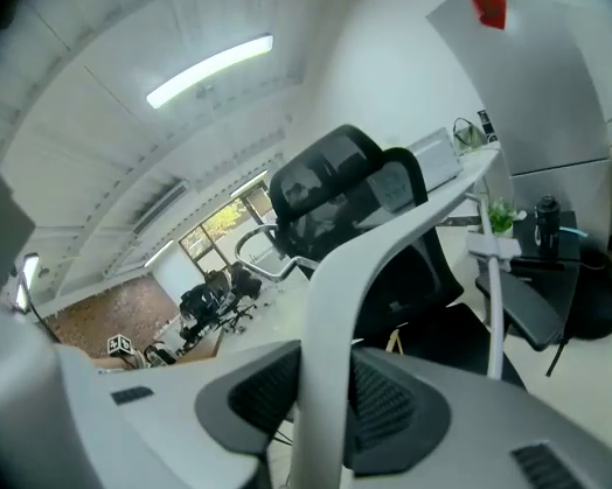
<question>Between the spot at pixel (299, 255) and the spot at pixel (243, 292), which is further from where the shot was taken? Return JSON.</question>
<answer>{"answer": "spot at pixel (243, 292)"}</answer>
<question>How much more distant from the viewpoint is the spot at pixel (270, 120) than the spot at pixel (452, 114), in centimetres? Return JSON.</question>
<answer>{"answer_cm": 221}</answer>
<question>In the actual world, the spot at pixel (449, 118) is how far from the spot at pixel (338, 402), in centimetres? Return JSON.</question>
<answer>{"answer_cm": 185}</answer>
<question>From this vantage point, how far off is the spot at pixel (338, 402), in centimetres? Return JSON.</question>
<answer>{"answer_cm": 7}</answer>
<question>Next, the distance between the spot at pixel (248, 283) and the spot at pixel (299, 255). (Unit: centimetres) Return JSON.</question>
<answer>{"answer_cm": 302}</answer>
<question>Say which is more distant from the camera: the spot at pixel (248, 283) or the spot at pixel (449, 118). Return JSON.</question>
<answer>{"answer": "spot at pixel (248, 283)"}</answer>
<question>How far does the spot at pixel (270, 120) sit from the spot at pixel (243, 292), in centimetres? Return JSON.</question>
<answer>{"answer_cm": 338}</answer>
